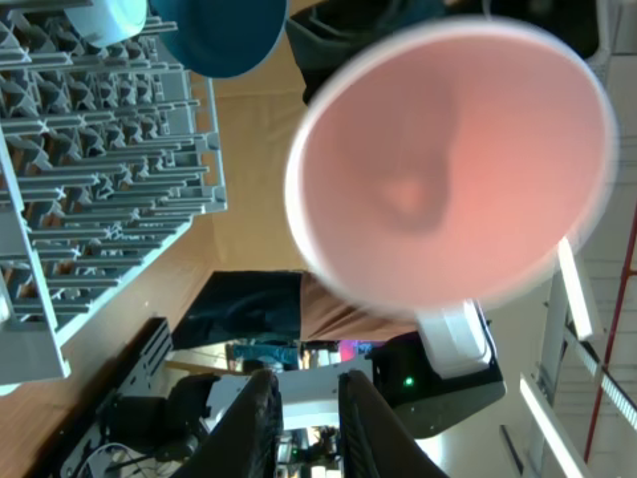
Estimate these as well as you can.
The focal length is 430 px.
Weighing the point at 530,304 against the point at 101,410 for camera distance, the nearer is the point at 101,410.
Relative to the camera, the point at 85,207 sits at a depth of 508 mm.
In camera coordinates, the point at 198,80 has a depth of 731 mm.
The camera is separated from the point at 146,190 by 594 mm.
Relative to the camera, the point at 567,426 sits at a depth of 4004 mm.
